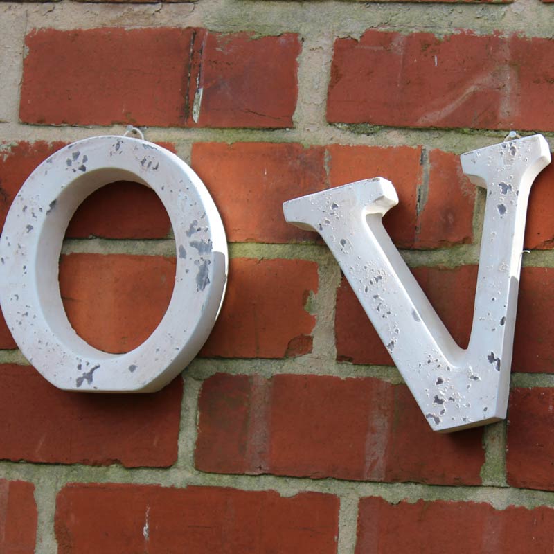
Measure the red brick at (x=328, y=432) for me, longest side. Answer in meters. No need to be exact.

My estimate is 0.22 metres.

